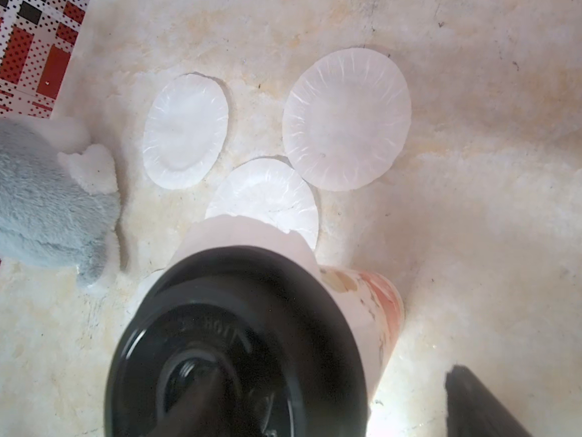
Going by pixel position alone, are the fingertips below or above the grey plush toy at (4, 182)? In the image, the fingertips are below the grey plush toy at (4, 182).
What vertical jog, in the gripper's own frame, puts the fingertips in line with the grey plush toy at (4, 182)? It's 25 millimeters down.
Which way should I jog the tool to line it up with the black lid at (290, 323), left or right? Left, I think.
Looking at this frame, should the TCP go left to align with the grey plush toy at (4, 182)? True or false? True.
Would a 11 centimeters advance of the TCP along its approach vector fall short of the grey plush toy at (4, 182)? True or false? True.
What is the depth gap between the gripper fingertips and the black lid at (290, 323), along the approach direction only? Around 5 millimeters forward.
